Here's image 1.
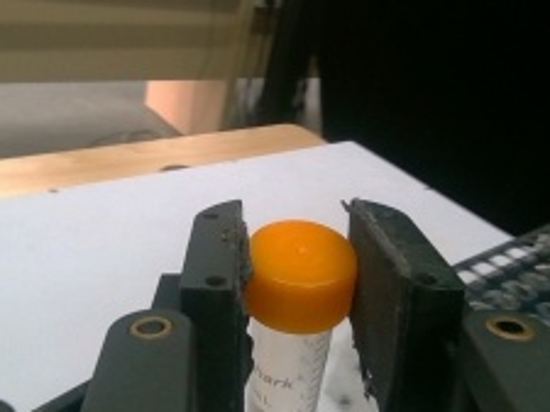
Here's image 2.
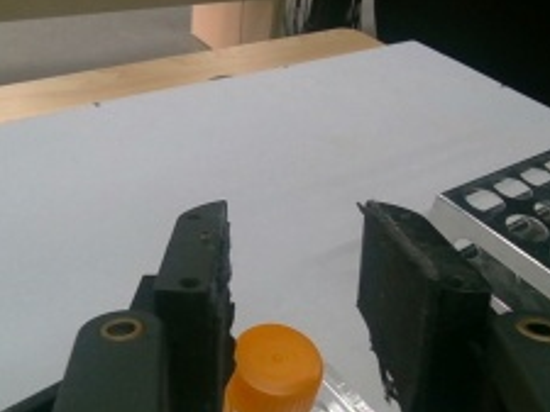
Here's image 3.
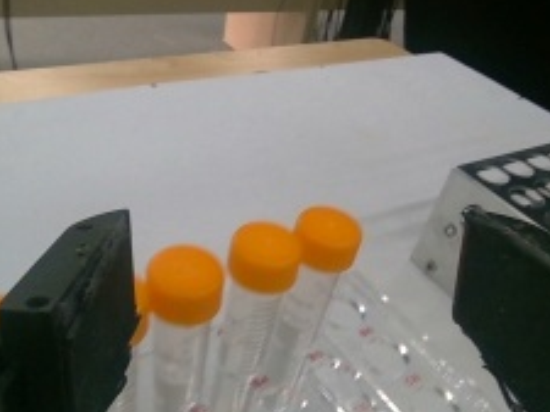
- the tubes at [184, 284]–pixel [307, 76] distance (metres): 0.5
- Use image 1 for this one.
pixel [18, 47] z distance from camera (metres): 1.4
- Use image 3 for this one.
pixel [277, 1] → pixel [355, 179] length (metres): 1.5
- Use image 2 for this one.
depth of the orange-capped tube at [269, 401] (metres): 0.1
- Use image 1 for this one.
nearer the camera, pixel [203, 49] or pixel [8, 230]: pixel [8, 230]
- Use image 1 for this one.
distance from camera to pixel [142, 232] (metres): 0.4
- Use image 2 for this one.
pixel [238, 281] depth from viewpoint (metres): 0.3
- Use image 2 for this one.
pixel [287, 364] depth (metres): 0.1
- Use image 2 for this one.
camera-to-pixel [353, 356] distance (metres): 0.3
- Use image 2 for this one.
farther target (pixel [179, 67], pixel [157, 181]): pixel [179, 67]
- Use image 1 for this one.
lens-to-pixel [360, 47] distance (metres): 1.5
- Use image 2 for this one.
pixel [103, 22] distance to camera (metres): 2.3
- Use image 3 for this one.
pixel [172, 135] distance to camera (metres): 0.4
